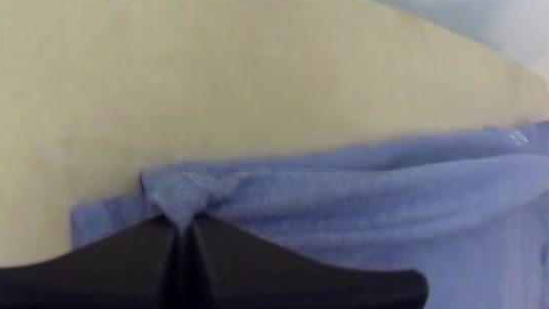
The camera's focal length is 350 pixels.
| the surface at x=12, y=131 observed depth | 13.4 cm |
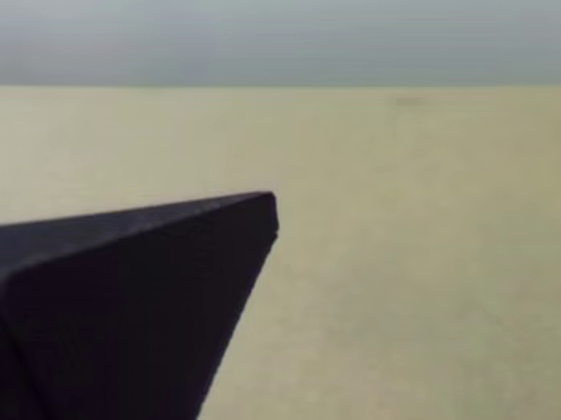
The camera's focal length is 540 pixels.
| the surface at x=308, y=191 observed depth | 39.8 cm |
